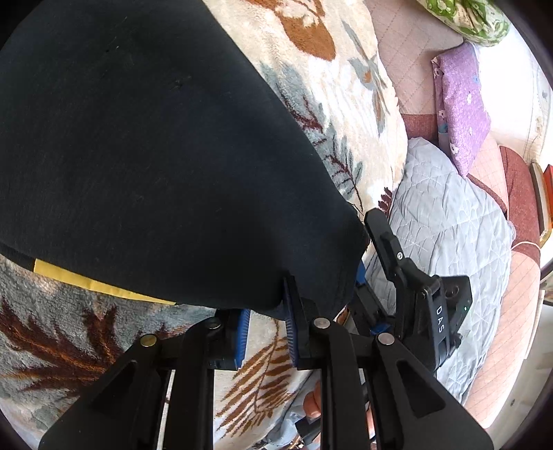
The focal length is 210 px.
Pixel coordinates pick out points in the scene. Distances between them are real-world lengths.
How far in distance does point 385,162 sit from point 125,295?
1.071ft

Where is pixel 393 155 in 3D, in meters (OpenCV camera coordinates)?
(0.213, -0.120, 0.296)

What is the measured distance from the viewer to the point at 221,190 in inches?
3.49

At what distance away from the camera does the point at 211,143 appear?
0.267 feet

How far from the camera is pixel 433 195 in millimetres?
278

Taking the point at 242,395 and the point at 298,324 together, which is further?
the point at 242,395

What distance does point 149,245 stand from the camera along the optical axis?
6.9 centimetres

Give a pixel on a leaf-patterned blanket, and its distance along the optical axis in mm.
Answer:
(311, 52), 118 mm

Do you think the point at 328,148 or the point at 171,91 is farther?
the point at 328,148

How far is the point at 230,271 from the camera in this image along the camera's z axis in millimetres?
96

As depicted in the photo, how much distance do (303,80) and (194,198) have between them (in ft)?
0.36

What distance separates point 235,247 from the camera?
0.10 meters

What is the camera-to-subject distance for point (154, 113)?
62 millimetres

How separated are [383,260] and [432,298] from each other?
0.05 m

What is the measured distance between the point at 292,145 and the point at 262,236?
5.3 centimetres

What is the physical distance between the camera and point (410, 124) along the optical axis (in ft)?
1.10

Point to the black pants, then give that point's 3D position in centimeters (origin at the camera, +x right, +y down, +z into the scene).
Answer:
(156, 166), at (-4.0, -2.2, 6.7)

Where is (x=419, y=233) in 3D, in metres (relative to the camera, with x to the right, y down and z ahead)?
(0.237, 0.010, 0.267)

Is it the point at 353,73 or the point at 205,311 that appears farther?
the point at 353,73
